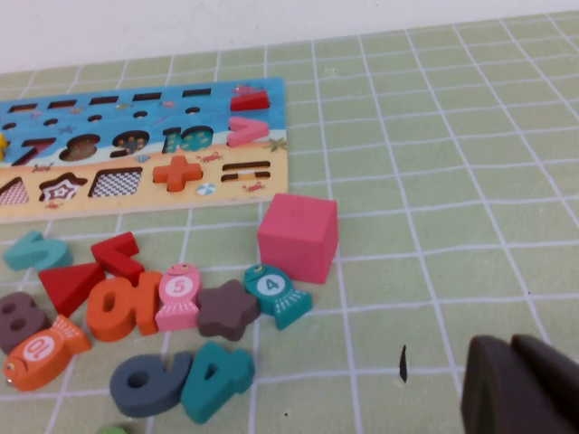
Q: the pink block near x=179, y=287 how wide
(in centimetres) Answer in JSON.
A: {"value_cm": 2.1}
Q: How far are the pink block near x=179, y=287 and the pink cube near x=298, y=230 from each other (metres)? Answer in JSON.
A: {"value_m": 0.076}
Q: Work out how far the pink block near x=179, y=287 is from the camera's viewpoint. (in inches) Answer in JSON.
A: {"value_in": 12.3}
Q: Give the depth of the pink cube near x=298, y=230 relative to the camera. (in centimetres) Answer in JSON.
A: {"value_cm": 30.8}
